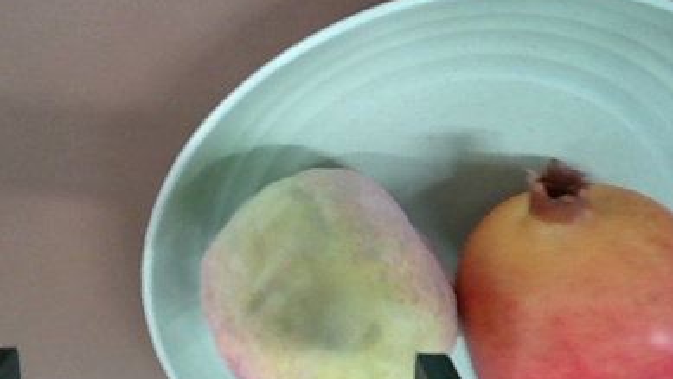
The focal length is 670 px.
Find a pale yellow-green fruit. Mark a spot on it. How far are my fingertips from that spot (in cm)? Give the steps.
Where the fingertips would meet: pixel (223, 367), depth ≈ 16.4 cm
Pale yellow-green fruit: pixel (327, 300), depth ≈ 18.0 cm
Forward = object depth − fingertip depth = 18.0 − 16.4 = 1.6 cm
Right of the fingertips ≈ 2.7 cm
Down from the fingertips ≈ -1.2 cm
Straight-line distance = √(forward² + right² + down²) = √(1.6² + 2.7² + (-1.2)²) = 3.4 cm
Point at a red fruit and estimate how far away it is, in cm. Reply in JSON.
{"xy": [597, 315], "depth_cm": 17.6}
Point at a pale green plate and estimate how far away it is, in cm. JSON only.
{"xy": [488, 78], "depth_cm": 21.0}
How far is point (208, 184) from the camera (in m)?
0.222
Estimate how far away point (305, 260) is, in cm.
18.4
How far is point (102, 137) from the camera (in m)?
0.230
